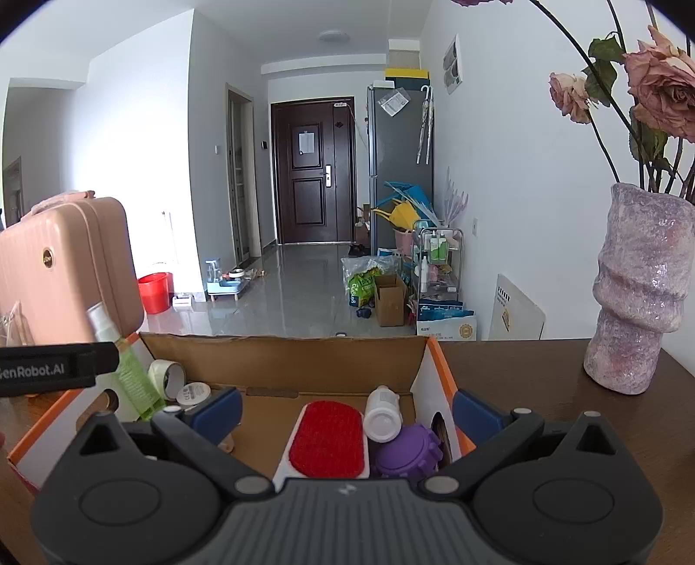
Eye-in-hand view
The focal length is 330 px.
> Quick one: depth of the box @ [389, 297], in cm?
It's roughly 209.7 cm from the lens.
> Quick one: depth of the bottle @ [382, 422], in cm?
It's roughly 22.9 cm from the lens.
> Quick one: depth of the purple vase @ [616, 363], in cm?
It's roughly 28.5 cm from the lens.
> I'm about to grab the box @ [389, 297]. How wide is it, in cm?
19.3 cm
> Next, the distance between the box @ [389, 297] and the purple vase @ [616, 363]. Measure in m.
The distance is about 1.821 m.
